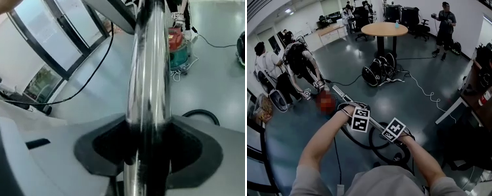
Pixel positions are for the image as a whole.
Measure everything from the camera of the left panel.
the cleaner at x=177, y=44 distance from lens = 0.76 meters
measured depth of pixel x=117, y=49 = 2.12 meters
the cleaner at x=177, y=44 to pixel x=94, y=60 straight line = 1.99 meters
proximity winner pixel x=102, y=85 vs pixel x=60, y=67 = Pixel x=102, y=85
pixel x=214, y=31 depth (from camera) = 0.93 meters
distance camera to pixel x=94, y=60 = 2.30 meters
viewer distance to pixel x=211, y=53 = 0.87 meters
